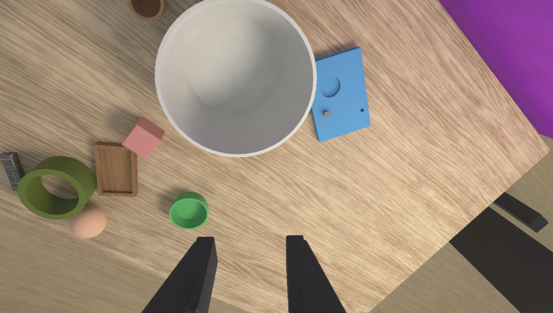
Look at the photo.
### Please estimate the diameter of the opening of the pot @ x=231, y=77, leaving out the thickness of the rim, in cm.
19.8 cm

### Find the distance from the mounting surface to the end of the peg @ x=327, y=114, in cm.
0.9 cm

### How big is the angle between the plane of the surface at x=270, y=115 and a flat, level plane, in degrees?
73 deg

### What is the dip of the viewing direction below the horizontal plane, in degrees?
63 deg

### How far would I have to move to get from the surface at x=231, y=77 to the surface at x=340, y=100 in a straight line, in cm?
19.4 cm

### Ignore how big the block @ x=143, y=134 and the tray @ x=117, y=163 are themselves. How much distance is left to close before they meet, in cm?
0.7 cm

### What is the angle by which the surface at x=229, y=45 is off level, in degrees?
0 deg

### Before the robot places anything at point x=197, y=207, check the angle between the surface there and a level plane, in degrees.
0 deg

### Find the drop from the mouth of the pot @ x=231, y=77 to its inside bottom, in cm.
11.9 cm

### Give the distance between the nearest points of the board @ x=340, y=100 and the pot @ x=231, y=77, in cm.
2.1 cm

